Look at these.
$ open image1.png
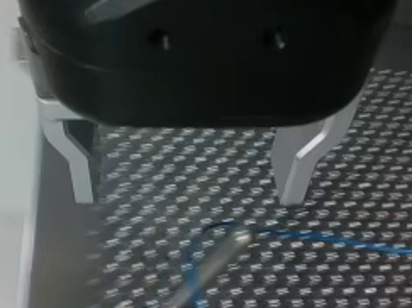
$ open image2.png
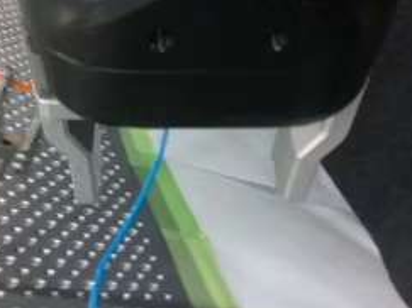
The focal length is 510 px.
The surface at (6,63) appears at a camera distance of 57.0cm.
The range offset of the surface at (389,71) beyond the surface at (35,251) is 42.5cm.
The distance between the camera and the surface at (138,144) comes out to 58.6cm.
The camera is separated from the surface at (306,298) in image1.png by 43.3cm.
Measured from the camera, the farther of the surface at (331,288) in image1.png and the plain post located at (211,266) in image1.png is the surface at (331,288) in image1.png.
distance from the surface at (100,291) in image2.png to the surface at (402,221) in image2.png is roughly 46.2cm
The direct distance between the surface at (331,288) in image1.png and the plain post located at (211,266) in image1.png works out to 17.8cm.
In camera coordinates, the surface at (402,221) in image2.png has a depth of 70.5cm.
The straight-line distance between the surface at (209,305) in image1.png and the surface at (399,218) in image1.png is 20.8cm.
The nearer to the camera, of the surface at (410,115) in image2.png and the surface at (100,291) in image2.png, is the surface at (100,291) in image2.png.
